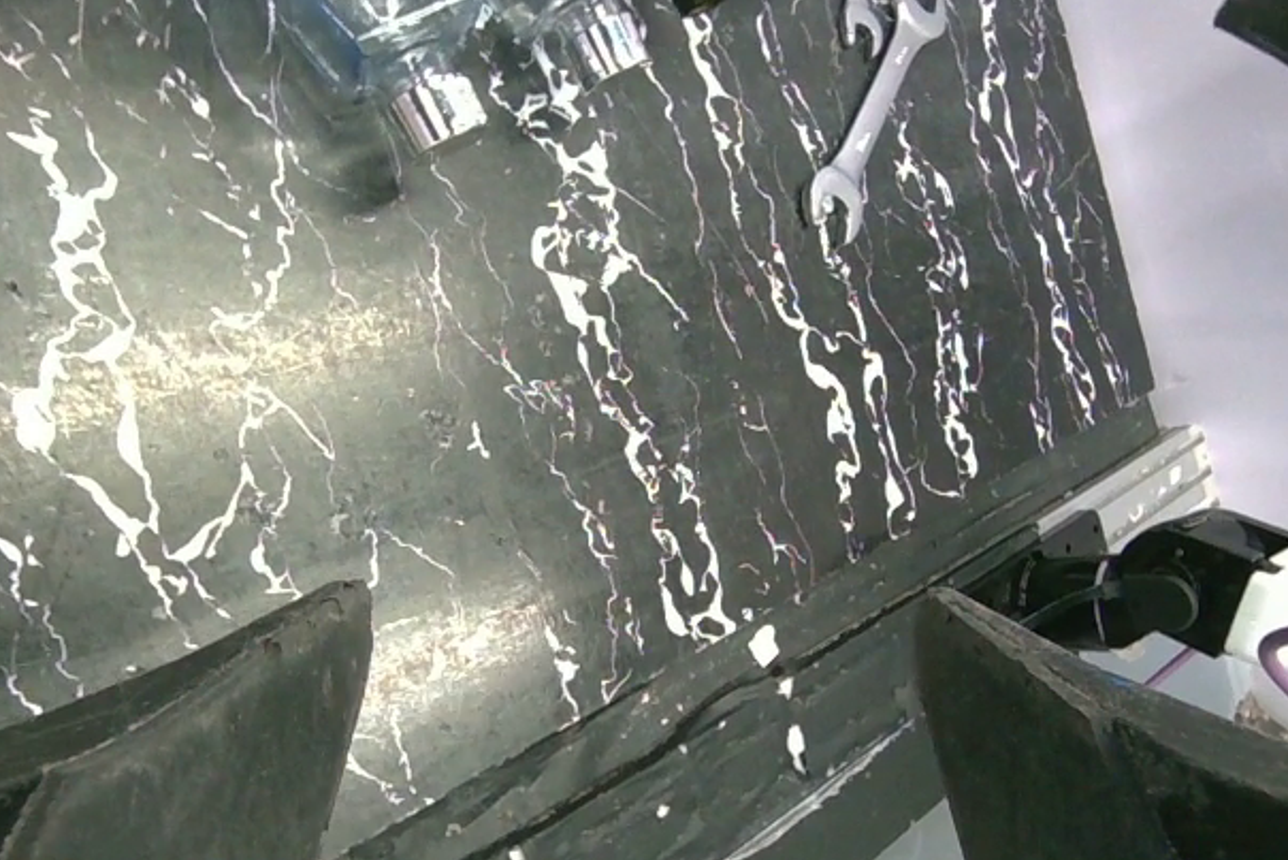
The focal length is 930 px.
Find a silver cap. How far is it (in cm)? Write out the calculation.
Pixel: (440, 109)
Endpoints: (401, 124), (475, 87)
Apparent size = √((475 - 401)² + (124 - 87)²) = 83 px
Real size ≈ 3.1 cm
Depth = focal length × real size / apparent size = 930 × 3.1 / 83 = 34.7 cm
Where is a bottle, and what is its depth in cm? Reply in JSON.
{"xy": [378, 22], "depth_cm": 31.1}
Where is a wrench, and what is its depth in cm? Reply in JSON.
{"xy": [836, 188], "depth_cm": 53.7}
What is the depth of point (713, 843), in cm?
45.5
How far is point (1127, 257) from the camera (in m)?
0.752
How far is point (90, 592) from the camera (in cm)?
30.9
